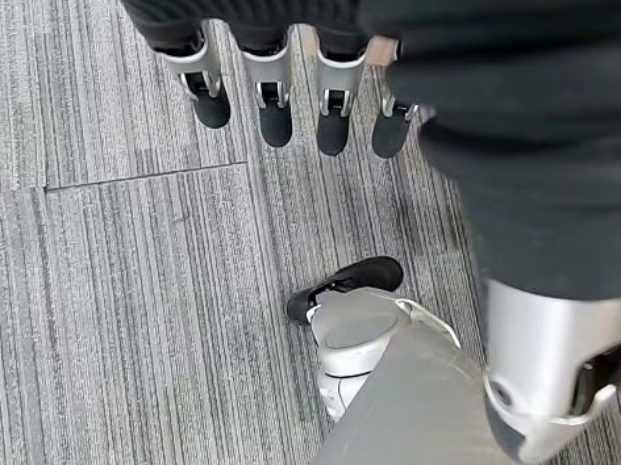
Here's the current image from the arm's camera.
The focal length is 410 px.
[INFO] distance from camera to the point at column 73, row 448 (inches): 21.9
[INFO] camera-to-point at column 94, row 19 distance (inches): 25.6
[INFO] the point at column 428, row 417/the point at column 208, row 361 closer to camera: point at column 428, row 417
